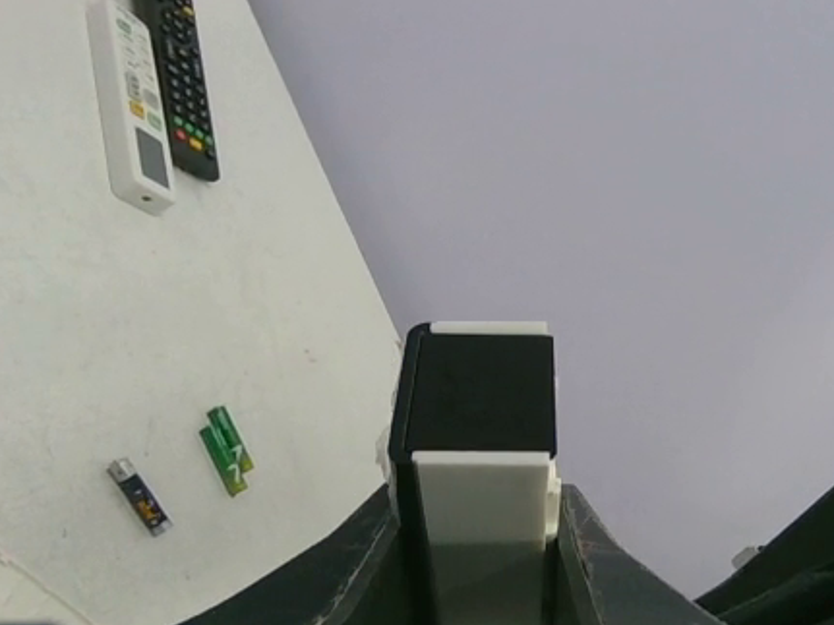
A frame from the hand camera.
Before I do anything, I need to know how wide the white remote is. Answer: The white remote measures 0.036 meters across.
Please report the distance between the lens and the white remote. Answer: The camera sees the white remote at a depth of 0.472 meters.
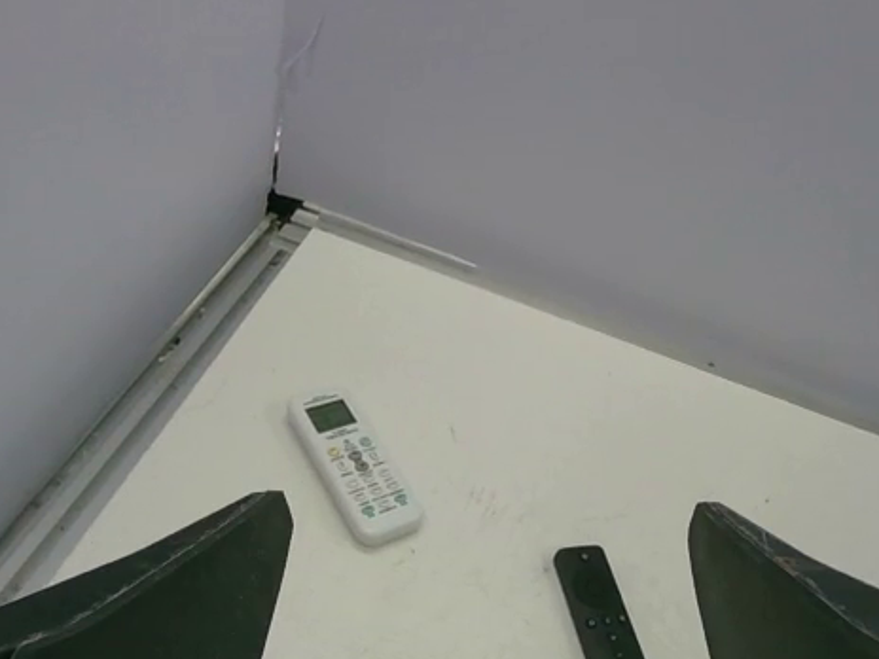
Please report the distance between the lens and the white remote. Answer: The camera sees the white remote at a depth of 0.506 meters.
